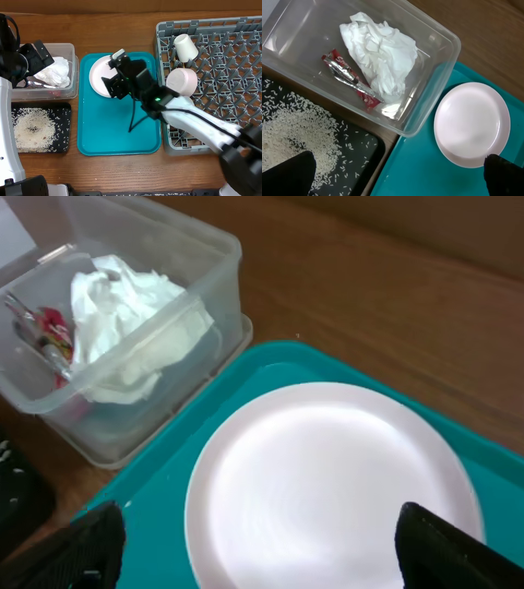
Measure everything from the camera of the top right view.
breadth of the white napkin at (381, 54) - 11.0 centimetres
the red wrapper at (351, 78) depth (from camera) - 30.1 centimetres
the white napkin at (381, 54) distance from lens - 31.8 centimetres
